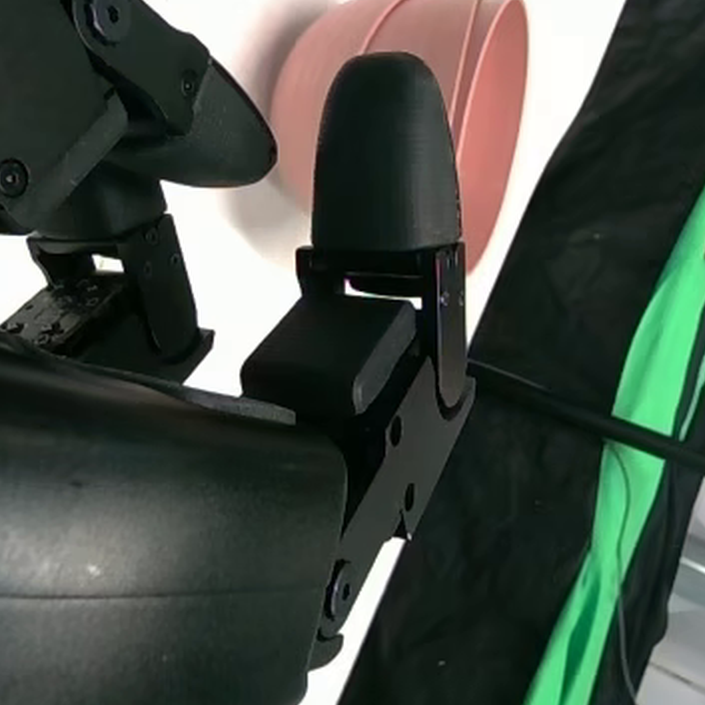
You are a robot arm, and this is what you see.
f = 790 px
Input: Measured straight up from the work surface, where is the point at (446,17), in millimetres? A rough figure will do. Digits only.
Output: 76
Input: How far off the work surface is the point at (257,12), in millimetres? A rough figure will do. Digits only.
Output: 0
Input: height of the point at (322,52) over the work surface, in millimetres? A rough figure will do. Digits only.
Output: 28
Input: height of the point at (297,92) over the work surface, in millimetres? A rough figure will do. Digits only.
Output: 21
